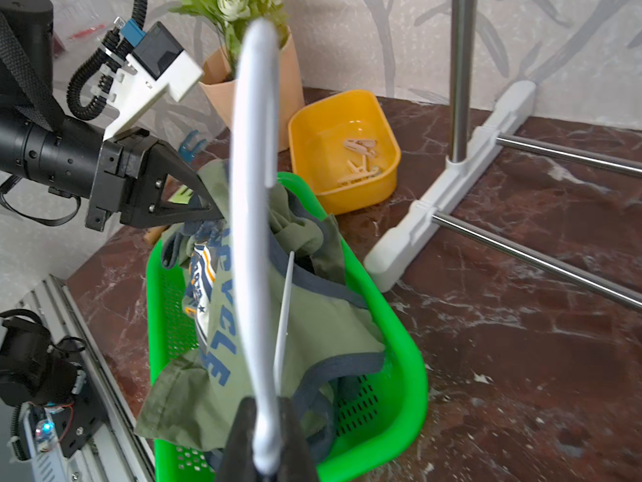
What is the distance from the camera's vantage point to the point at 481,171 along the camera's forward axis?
0.524m

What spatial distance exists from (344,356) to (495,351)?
0.205 m

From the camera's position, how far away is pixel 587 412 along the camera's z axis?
13.98 inches

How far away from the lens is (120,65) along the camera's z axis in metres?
0.218

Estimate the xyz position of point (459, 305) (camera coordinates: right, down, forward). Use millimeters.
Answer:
(158, 70, 432)

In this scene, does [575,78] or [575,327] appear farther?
[575,78]

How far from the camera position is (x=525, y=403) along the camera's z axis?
366mm

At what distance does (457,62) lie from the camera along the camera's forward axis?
0.380 metres

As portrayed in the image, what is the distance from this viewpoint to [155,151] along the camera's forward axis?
237 millimetres

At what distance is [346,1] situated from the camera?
63.2cm

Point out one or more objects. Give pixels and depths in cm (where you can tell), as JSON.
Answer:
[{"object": "white hanger", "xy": [252, 130]}, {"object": "green basket", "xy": [410, 385], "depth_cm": 30.2}]

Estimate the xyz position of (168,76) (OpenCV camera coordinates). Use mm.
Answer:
(-113, -113, 222)

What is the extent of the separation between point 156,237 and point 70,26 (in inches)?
14.89

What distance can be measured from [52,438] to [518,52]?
87.9 cm

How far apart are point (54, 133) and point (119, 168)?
5.8 cm

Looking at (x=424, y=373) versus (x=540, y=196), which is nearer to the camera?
(x=424, y=373)

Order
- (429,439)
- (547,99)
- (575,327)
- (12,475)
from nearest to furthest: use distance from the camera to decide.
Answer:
(429,439)
(575,327)
(12,475)
(547,99)

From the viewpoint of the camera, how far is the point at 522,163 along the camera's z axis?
53.0 centimetres
